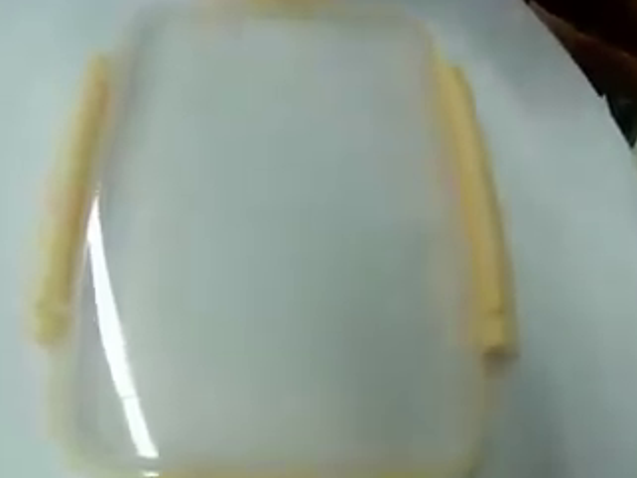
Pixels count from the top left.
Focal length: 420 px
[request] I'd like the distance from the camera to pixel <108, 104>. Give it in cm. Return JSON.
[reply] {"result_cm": 15.3}
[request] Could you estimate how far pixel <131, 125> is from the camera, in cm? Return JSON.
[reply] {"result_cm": 14.9}
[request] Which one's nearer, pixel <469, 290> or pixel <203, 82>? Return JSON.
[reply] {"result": "pixel <469, 290>"}
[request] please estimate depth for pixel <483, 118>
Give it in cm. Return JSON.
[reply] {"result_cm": 16.8}
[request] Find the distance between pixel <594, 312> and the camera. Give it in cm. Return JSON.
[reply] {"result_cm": 14.3}
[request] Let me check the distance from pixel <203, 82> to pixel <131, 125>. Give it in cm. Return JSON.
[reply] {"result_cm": 3.4}
